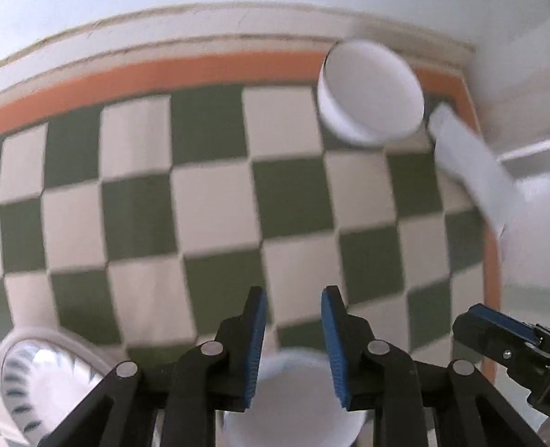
Find the real distance, not the image one, between point <117, 315> and point <382, 217>. Round it.

30 cm

how about point <117, 315>, is it farther than 16 cm from the camera
Answer yes or no.

Yes

Does point <155, 195> or point <390, 205> sit farther from the camera?

Point <390, 205>

